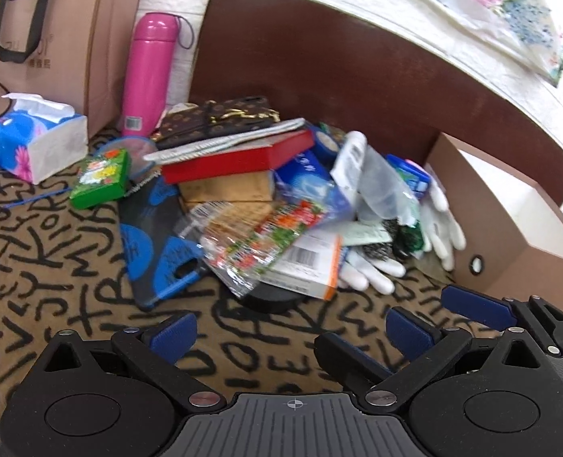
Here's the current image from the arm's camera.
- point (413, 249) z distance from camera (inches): 13.1
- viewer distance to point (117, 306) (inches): 8.0
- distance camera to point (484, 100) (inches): 15.5
